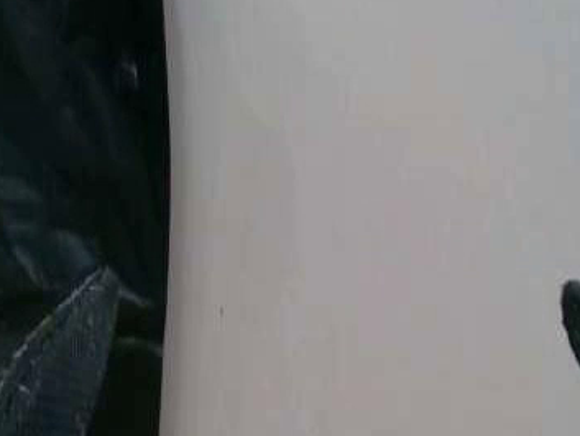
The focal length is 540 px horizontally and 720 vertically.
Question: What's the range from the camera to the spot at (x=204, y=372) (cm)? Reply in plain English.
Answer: Looks like 46.8 centimetres.

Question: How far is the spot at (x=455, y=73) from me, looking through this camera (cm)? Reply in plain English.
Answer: That's 47.6 centimetres.

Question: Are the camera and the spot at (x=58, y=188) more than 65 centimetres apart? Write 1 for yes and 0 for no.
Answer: 0

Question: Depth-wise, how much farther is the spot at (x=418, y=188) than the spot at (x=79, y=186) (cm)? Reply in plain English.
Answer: 8.1 centimetres behind.

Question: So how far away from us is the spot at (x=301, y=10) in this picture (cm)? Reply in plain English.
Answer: 45.9 centimetres.

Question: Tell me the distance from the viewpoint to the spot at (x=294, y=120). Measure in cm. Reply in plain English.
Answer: Approximately 46.4 centimetres.

